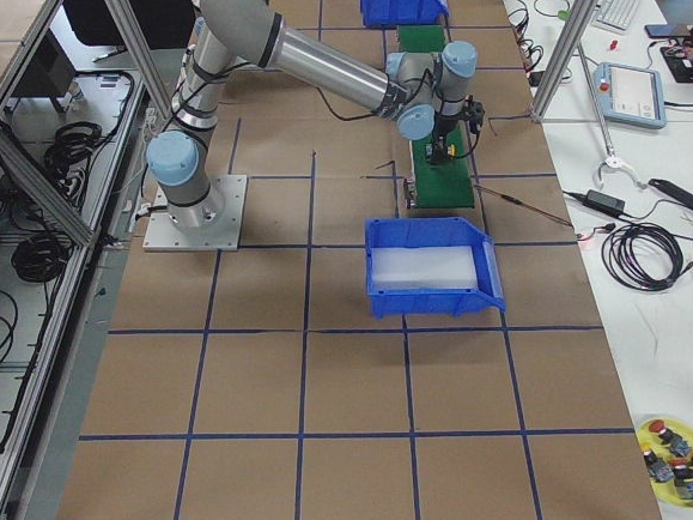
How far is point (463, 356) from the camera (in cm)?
102.7
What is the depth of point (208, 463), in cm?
92.2
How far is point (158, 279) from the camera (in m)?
1.131
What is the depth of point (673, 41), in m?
1.708
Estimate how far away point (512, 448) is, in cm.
92.9
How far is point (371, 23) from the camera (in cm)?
164.7
